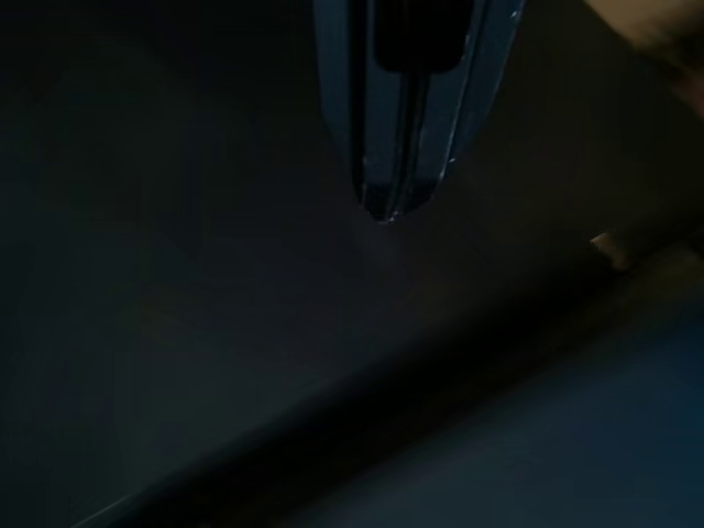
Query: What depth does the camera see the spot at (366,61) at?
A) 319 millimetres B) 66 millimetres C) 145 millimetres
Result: B
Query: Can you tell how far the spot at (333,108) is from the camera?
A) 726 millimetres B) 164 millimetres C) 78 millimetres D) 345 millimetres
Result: C
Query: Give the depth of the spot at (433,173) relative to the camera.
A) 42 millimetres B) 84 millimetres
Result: B
